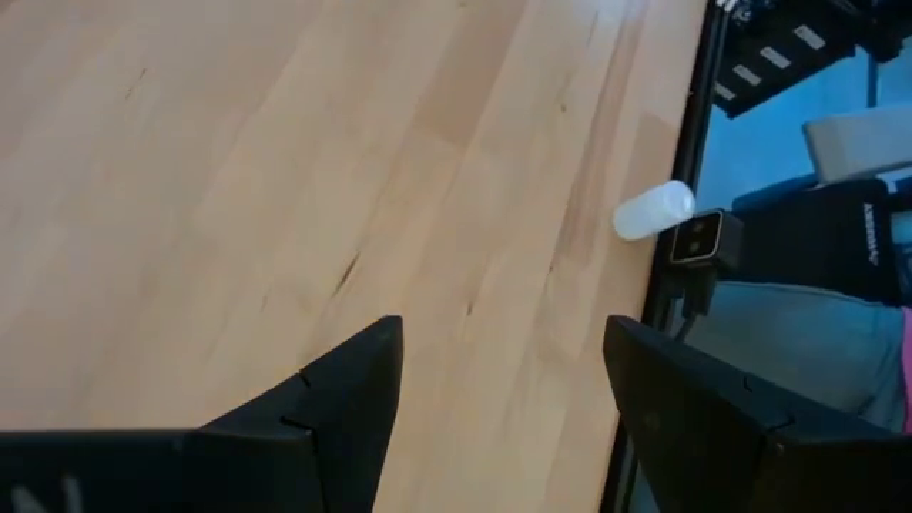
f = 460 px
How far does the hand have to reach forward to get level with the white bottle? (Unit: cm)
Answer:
around 24.2 cm
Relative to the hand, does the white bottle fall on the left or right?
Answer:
right
